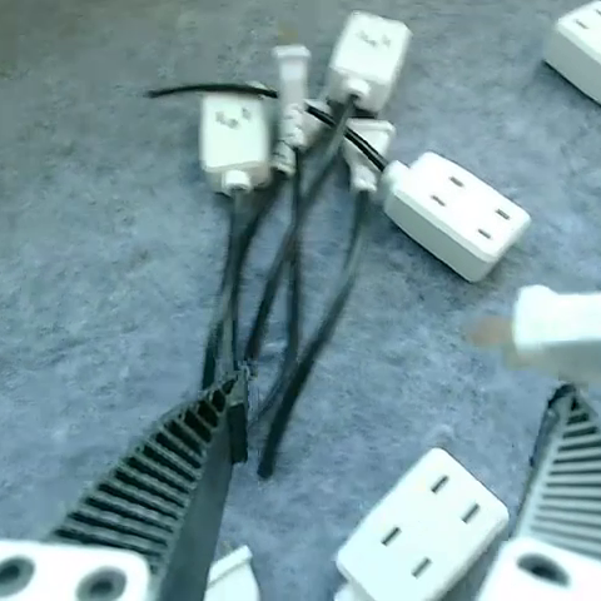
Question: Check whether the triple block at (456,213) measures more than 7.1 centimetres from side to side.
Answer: no

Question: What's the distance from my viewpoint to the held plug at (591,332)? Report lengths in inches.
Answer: That's 4 inches.

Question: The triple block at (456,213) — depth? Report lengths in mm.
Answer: Roughly 207 millimetres from the viewpoint.

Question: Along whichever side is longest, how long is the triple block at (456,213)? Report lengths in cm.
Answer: About 5 centimetres.

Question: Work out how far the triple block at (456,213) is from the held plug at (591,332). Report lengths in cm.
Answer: Around 12 centimetres, point to point.

